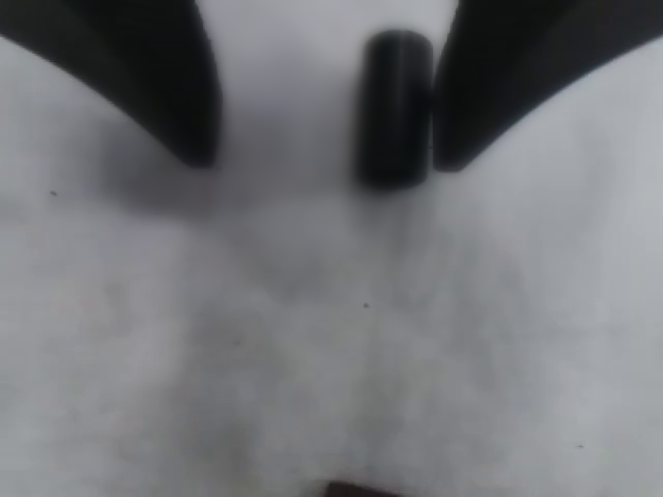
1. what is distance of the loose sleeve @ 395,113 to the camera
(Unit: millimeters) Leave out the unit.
122
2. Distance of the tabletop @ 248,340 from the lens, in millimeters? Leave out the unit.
121
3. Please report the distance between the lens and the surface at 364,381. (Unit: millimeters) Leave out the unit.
123
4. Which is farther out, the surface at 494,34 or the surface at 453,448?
surface at 453,448
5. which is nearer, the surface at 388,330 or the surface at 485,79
surface at 485,79
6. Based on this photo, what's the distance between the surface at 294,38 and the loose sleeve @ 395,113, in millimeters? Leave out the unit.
37
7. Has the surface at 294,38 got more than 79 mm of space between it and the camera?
yes
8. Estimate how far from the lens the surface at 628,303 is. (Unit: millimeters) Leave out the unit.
138
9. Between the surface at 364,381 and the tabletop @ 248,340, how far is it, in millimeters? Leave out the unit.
30
